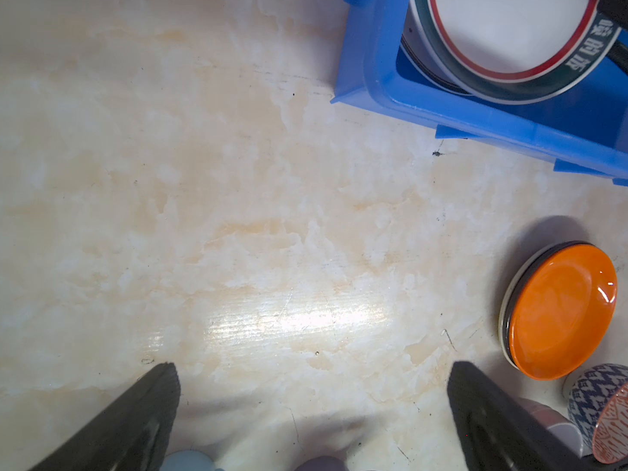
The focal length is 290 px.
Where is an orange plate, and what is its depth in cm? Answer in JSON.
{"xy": [563, 310], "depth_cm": 34.2}
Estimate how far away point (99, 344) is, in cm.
21.7
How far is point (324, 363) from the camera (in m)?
0.279
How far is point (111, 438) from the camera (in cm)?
6.6
